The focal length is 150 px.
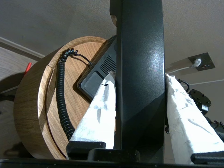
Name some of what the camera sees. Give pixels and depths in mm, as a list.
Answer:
- phone handset (139, 46): 103 mm

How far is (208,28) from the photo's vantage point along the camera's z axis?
52.0 centimetres

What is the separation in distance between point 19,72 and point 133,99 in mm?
889

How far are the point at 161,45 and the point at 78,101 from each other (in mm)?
314

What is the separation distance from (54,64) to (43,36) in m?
0.345

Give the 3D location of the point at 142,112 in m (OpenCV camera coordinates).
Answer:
(0.020, 0.018, 0.099)

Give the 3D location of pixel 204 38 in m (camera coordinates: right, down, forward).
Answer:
(0.362, -0.179, 0.570)

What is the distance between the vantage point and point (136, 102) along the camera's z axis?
99mm

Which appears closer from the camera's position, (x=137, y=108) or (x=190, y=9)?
(x=137, y=108)

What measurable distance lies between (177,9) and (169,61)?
340 millimetres

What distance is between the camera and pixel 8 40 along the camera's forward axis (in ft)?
2.338

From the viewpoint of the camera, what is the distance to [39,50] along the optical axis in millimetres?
753

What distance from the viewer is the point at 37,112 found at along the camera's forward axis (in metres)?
0.318

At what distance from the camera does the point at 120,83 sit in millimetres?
100

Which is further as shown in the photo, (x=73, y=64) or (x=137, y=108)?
(x=73, y=64)

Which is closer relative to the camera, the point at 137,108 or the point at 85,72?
the point at 137,108

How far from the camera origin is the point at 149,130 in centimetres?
9.8

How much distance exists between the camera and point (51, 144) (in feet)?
1.044
